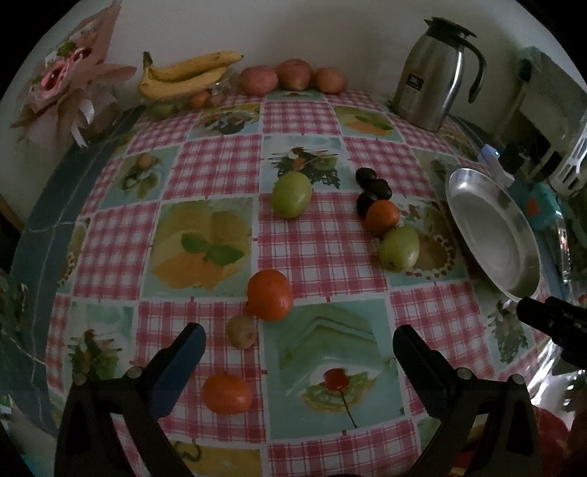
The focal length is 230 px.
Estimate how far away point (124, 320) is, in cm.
17.0
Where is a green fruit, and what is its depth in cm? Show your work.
Pixel: (292, 189)
Endpoints: (275, 184), (307, 204)
Span in the image = sqrt((307 - 275)^2 + (204 - 184)^2) = 38 px
True span ≈ 3.8 cm
Depth = focal length * true span / span in the image = 230 * 3.8 / 38 = 23.0 cm
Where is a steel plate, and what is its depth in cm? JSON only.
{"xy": [480, 227], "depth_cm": 25.8}
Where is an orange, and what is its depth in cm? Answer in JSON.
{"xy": [225, 393], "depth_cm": 13.1}
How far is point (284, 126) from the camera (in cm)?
31.4
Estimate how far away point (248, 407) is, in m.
0.137
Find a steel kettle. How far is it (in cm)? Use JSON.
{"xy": [412, 98], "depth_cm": 32.9}
